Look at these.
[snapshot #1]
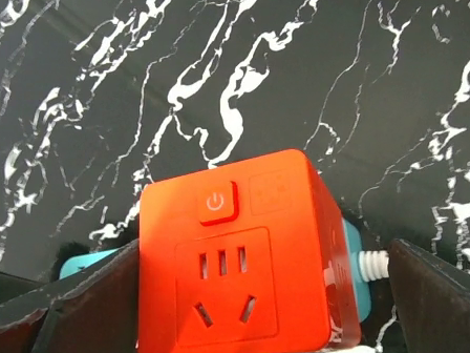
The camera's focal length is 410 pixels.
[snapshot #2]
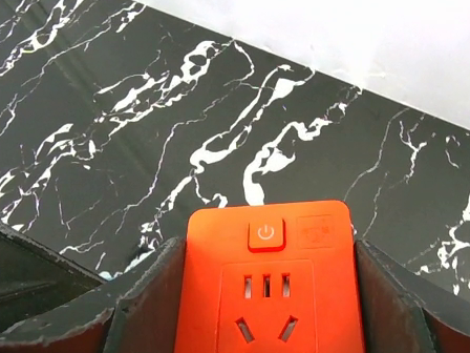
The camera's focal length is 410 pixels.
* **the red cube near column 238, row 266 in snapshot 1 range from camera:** 10.6 centimeters
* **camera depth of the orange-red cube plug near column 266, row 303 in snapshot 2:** 12.8 centimeters
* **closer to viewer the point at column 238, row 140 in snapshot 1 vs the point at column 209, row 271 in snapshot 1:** the point at column 209, row 271 in snapshot 1
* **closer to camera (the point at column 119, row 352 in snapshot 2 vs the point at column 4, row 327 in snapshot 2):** the point at column 119, row 352 in snapshot 2
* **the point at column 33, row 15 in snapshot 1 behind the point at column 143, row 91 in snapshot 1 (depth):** 8.5 centimeters
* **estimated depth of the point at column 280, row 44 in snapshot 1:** 24.9 centimeters
